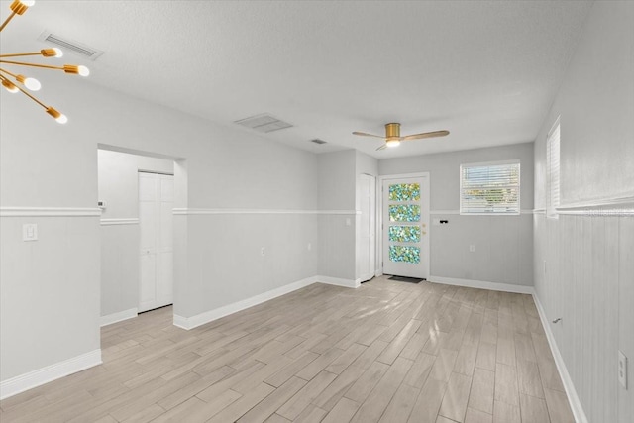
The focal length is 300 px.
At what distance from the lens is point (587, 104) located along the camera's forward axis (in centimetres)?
190

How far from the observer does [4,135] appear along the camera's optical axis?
92.5 inches

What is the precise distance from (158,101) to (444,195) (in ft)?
16.7

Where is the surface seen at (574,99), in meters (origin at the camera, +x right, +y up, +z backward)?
(1.95, 0.85, -2.26)

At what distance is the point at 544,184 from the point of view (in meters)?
3.74

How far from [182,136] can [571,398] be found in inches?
176

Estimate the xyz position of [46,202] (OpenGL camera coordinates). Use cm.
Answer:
(-232, 8, -256)

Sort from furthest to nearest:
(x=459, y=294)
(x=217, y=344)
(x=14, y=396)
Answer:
(x=459, y=294)
(x=217, y=344)
(x=14, y=396)

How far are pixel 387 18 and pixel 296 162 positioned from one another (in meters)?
3.82

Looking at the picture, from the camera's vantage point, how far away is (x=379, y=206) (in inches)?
260

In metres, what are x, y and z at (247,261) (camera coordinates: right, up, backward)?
(-1.06, -0.75, -4.54)

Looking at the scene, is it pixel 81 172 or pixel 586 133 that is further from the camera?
pixel 81 172

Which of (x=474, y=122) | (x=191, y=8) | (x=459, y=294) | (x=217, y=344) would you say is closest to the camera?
(x=191, y=8)

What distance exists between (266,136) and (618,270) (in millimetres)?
4336

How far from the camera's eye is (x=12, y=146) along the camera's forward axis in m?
2.39

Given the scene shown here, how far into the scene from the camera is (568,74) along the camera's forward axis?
2484 millimetres

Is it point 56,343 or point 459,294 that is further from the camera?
point 459,294

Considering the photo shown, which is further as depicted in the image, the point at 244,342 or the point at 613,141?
the point at 244,342

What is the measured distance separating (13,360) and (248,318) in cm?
224

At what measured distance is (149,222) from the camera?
175 inches

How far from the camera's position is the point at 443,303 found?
15.1ft

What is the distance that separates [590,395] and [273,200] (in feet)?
14.0

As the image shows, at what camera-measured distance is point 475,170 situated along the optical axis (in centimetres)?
568
